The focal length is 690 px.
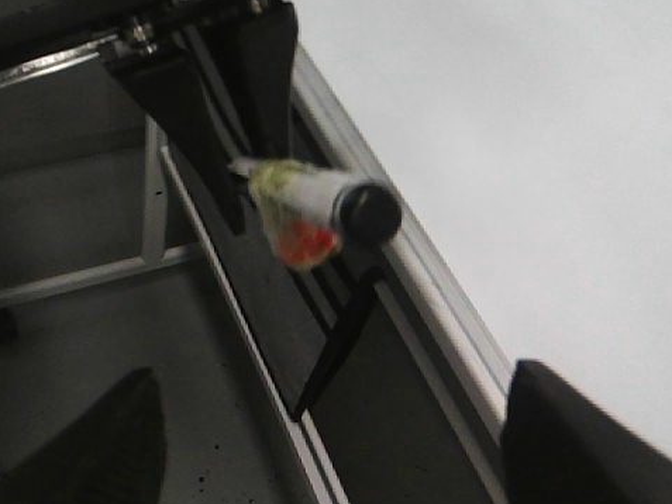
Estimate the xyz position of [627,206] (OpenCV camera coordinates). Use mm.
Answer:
(140, -22, 330)

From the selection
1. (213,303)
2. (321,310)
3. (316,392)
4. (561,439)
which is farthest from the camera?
(213,303)

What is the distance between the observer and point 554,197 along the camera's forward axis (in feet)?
1.134

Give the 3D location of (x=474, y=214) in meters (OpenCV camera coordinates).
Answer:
(0.073, -0.020, 0.361)

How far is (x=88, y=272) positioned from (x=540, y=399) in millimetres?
1219

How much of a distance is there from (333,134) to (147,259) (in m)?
0.899

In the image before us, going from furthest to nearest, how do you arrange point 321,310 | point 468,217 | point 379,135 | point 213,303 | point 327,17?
1. point 213,303
2. point 321,310
3. point 327,17
4. point 379,135
5. point 468,217

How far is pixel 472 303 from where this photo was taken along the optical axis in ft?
1.148

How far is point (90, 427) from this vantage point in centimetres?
9.1

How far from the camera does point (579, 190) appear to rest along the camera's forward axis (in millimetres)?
341

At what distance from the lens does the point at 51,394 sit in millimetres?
1143

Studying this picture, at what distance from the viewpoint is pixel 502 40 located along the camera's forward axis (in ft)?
1.239

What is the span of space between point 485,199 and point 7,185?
122.3cm

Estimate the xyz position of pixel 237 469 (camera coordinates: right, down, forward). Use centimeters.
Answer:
(-15.7, 34.7, 112.2)

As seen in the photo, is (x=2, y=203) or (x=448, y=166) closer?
(x=448, y=166)

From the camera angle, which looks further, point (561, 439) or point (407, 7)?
point (407, 7)

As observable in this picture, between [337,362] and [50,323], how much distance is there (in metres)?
0.775

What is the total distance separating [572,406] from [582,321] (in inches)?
9.68

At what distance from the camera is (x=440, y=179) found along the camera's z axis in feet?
1.227

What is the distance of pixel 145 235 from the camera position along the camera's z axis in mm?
1169

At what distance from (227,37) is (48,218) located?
3.987 ft

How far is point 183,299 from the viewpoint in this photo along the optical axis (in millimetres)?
1264

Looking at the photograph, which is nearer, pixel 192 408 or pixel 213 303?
pixel 192 408
